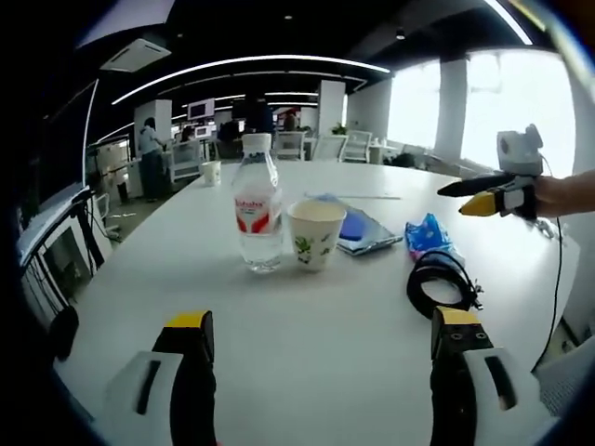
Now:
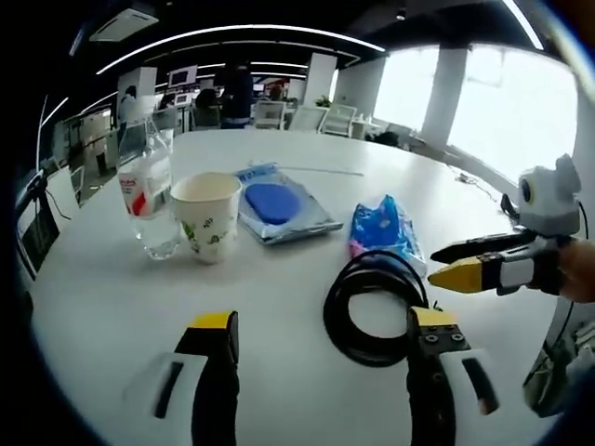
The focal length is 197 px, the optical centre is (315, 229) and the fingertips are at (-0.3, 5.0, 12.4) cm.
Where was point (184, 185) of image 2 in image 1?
[299, 209]
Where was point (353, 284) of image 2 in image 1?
[421, 276]
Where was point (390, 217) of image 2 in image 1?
[433, 230]
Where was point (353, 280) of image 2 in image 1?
[420, 273]
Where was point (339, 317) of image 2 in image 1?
[420, 295]
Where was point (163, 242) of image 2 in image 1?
[273, 256]
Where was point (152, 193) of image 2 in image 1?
[274, 214]
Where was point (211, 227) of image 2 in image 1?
[326, 241]
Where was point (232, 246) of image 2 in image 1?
[330, 258]
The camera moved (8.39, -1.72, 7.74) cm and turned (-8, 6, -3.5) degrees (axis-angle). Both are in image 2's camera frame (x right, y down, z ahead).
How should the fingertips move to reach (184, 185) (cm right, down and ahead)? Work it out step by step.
Same point in image 1: (299, 209)
Lens distortion: too large to triangulate
Depth by eye ≈ 17.0 cm
Right of the camera ≈ -13.8 cm
Down from the camera ≈ -4.6 cm
Offset = (right, down, depth) − fingertips = (-13.8, -4.6, 17.0) − (-0.3, 5.0, 12.4) = (-13.5, -9.6, 4.6) cm
Is that point where the fingertips would close? no
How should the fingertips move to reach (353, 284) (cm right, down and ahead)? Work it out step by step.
Same point in image 1: (421, 276)
Lens distortion: too large to triangulate
Depth by eye ≈ 19.4 cm
Right of the camera ≈ 3.9 cm
Down from the camera ≈ 5.7 cm
Offset = (right, down, depth) − fingertips = (3.9, 5.7, 19.4) − (-0.3, 5.0, 12.4) = (4.2, 0.7, 7.0) cm
Is that point where the fingertips would close? no
